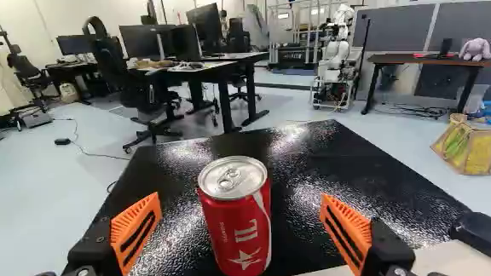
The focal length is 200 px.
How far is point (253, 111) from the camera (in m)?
2.668
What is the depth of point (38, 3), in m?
3.874
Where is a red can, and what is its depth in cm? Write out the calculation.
Position in the image: (236, 225)
Endpoints: (204, 219), (269, 217)
Size in pixels = √((269 - 204)² + (219 - 217)²) = 65 px
True size ≈ 5.2 cm
Distance = focal length × true size / size in pixels = 200 × 5.2 / 65 = 16.0 cm
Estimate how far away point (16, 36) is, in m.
3.833
